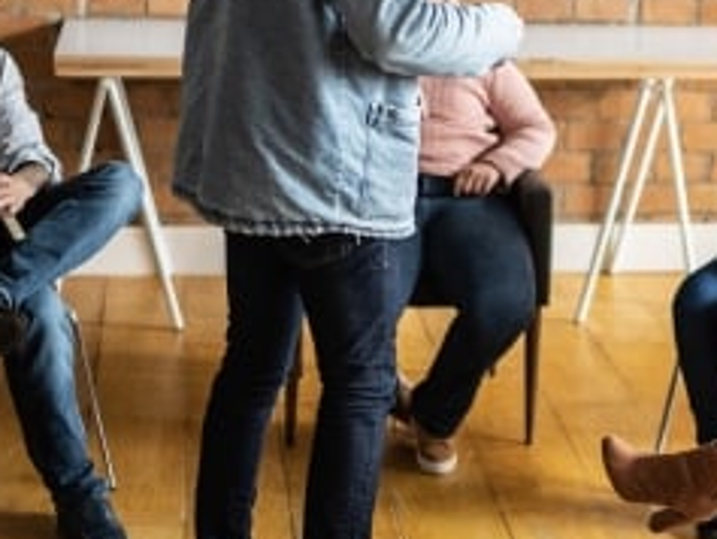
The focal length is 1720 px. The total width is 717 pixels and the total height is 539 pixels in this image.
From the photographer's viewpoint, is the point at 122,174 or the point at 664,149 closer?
the point at 122,174

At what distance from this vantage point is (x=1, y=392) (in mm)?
3974

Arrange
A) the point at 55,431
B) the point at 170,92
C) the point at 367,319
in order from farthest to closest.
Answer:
the point at 170,92 > the point at 55,431 > the point at 367,319

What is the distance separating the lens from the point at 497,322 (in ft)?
11.3

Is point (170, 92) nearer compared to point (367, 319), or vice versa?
point (367, 319)

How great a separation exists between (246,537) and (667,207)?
2469 millimetres

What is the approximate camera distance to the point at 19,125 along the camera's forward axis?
3.36m

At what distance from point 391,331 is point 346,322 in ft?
0.32

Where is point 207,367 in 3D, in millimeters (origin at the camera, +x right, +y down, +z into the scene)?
(-360, 234, 4179)

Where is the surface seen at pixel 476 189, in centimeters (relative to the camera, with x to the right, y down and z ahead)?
(25, -17, 359)

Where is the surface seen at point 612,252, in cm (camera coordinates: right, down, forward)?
(74, -5, 496)

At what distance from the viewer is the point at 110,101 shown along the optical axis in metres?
4.63

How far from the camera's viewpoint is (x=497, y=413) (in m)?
3.88

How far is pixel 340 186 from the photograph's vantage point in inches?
95.0

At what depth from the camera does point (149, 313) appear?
4.58 metres

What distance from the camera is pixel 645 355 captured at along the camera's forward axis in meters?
4.28

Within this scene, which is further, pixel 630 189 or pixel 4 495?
pixel 630 189

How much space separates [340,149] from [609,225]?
2414 mm

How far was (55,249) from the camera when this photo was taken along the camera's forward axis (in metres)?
3.17

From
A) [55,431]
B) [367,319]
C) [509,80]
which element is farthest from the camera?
[509,80]

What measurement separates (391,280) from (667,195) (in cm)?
257

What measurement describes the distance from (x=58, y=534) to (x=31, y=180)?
66 centimetres

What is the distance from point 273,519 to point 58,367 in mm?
513
